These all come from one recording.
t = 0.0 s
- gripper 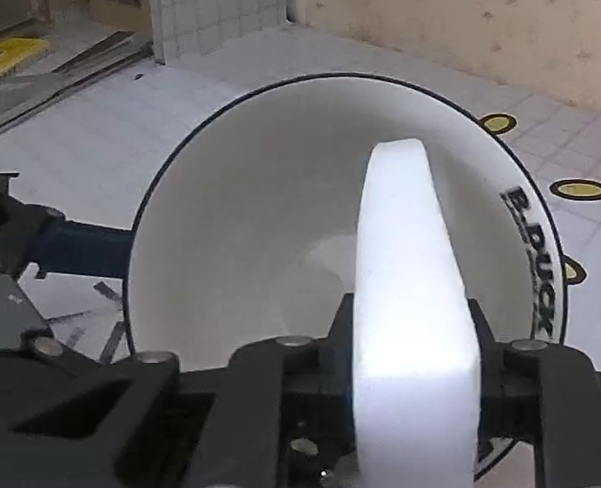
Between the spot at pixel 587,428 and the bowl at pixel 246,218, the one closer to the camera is the spot at pixel 587,428.
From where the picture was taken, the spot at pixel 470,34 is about 42.6cm away.
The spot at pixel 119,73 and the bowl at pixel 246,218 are 33.1cm apart.
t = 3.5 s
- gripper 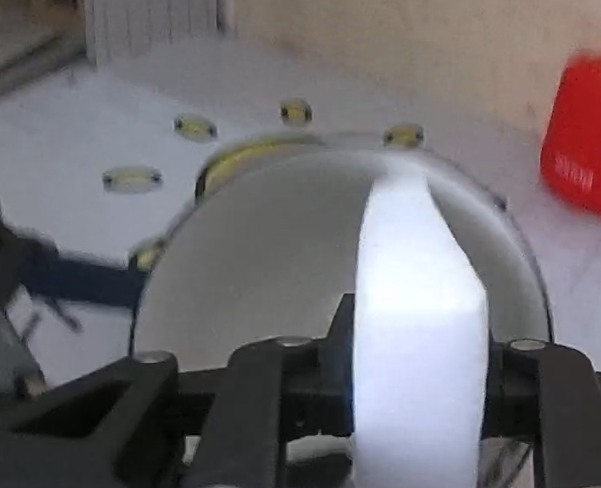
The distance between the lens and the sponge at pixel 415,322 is 8.2cm.
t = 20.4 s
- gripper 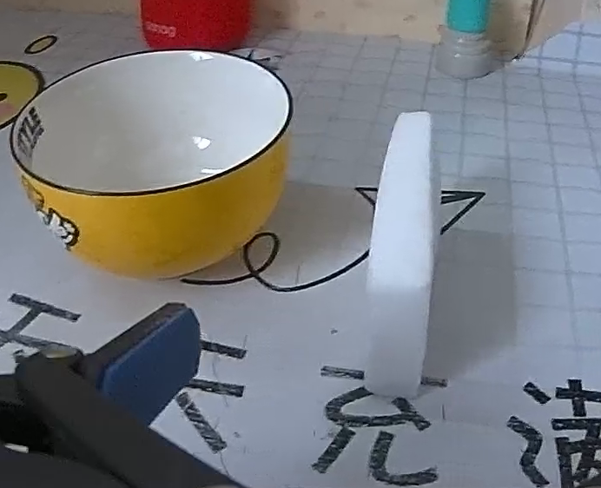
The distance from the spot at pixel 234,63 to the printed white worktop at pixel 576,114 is 21.3cm.
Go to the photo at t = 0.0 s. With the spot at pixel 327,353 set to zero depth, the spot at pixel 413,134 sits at 5.1cm.
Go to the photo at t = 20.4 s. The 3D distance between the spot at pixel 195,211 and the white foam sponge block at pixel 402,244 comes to 6.9cm.
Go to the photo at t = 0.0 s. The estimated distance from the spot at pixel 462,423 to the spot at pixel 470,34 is 39.6cm.
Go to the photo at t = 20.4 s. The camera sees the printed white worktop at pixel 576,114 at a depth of 35.6cm.
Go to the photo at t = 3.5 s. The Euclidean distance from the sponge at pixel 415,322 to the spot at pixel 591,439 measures 2.7cm.
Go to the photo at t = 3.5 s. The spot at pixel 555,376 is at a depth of 8.6cm.
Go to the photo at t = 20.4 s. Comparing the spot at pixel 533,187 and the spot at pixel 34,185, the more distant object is the spot at pixel 533,187.
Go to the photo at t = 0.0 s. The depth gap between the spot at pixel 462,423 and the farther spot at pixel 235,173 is 7.9cm.
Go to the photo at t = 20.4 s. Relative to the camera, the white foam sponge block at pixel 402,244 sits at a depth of 19.0cm.
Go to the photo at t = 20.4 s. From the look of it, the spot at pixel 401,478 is 19.1cm from the camera.
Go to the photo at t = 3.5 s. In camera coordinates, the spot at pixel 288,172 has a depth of 17.5cm.
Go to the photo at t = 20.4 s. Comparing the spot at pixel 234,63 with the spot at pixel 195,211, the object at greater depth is the spot at pixel 234,63.
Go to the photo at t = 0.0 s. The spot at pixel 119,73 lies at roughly 45.4cm from the camera.
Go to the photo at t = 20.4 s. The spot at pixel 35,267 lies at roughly 26.8cm from the camera.
